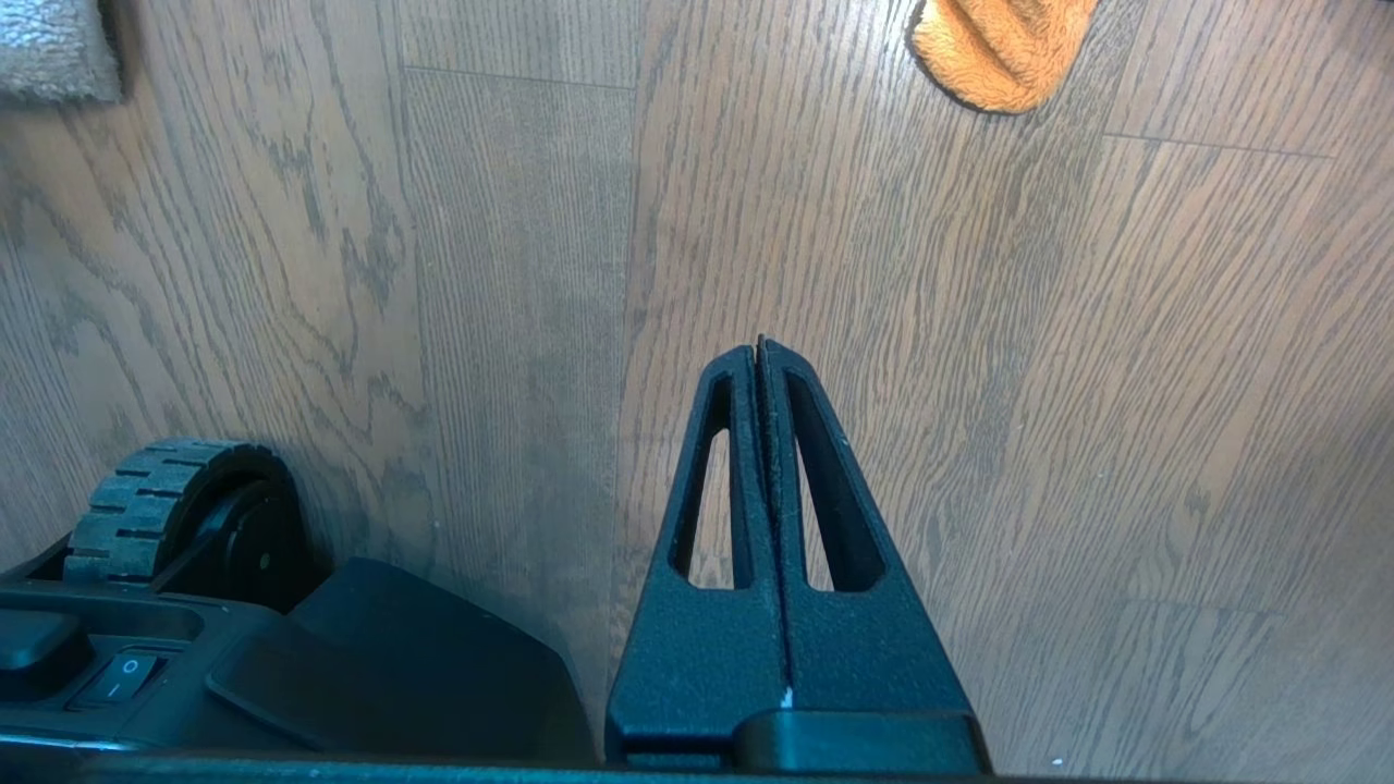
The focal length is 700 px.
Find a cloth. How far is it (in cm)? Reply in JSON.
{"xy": [994, 45], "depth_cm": 32.8}
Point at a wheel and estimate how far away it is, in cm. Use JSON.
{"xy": [167, 486], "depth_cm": 39.5}
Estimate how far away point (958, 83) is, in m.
0.349
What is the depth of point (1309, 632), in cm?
52.6
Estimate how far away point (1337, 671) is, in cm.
54.1
